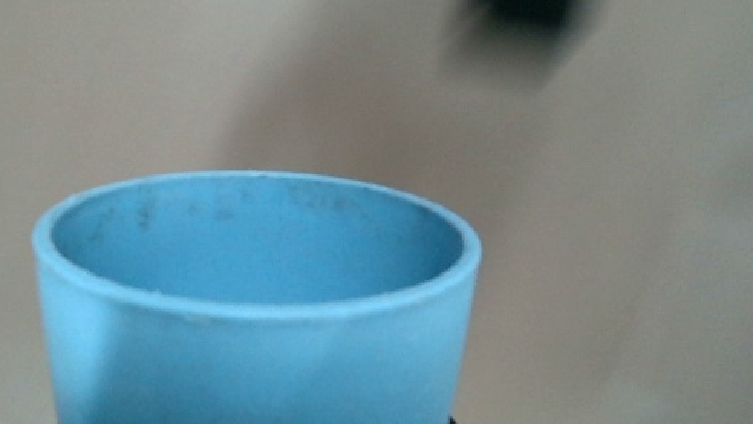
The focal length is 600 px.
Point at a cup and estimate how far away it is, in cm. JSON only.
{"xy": [257, 329], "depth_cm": 9.2}
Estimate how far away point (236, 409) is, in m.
0.096
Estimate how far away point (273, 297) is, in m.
0.150
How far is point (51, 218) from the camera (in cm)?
11.8
